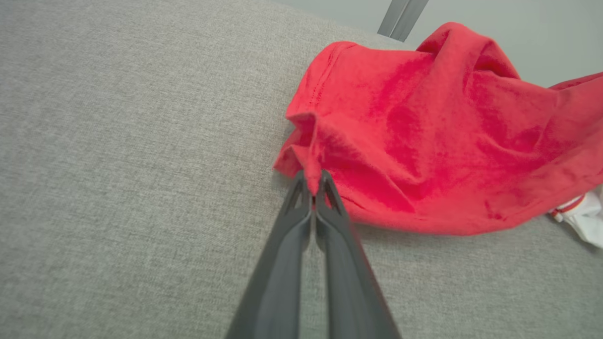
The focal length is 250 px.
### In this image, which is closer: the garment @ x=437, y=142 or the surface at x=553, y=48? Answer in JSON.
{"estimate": "garment @ x=437, y=142"}

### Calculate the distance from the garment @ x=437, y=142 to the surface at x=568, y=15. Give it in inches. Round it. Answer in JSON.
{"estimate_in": 27}

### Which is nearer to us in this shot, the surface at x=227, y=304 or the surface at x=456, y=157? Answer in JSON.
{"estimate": "surface at x=227, y=304"}

